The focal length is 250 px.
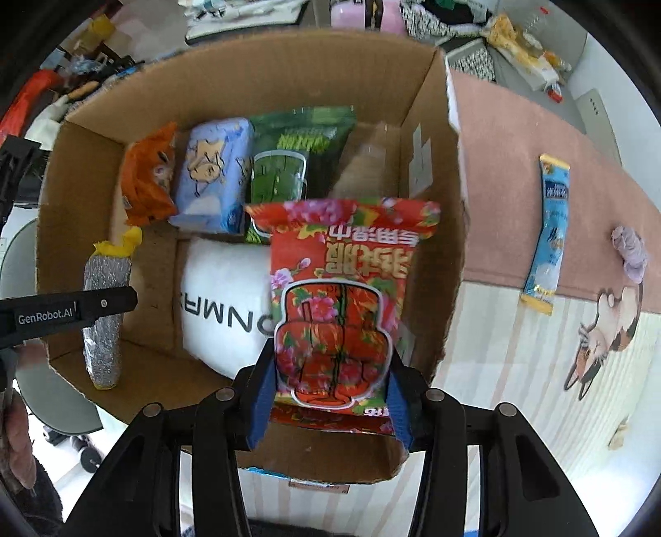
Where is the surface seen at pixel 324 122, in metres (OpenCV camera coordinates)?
(-0.002, -0.105, 0.146)

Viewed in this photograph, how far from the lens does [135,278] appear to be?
216 millimetres

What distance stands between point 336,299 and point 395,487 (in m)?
0.29

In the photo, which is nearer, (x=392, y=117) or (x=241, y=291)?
(x=241, y=291)

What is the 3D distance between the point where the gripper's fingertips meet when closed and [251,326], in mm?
49

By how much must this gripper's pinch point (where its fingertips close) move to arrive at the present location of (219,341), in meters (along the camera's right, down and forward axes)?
(-0.071, 0.002, 0.021)

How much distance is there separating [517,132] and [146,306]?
1.452ft

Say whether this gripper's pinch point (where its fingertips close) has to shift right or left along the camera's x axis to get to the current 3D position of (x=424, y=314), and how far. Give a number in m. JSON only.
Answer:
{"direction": "right", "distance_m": 0.049}

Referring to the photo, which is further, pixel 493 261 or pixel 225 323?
pixel 493 261

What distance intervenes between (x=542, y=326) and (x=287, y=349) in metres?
0.27

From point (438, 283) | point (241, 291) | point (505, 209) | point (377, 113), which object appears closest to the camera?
point (438, 283)

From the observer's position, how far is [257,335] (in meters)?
0.14

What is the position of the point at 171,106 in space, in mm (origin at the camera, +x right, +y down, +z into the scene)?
(-137, -152, 151)

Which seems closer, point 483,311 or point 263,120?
point 263,120

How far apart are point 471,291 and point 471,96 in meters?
0.21

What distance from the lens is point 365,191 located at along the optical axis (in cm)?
19.8

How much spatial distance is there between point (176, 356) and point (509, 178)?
381 mm

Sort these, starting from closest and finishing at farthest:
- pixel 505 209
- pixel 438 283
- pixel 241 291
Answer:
pixel 438 283 → pixel 241 291 → pixel 505 209

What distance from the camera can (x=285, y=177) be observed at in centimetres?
15.2

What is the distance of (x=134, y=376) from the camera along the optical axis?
0.545 feet

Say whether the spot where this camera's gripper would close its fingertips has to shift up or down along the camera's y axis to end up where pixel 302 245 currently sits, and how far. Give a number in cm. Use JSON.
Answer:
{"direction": "up", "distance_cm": 4.9}

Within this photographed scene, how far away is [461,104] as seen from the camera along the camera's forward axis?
0.19 m

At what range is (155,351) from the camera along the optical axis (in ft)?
0.72

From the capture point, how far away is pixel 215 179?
0.18 meters

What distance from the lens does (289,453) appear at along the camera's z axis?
12.6 cm

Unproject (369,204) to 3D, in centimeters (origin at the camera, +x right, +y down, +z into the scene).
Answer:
(1.3, -2.4, 7.8)

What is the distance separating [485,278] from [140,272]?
34.1cm
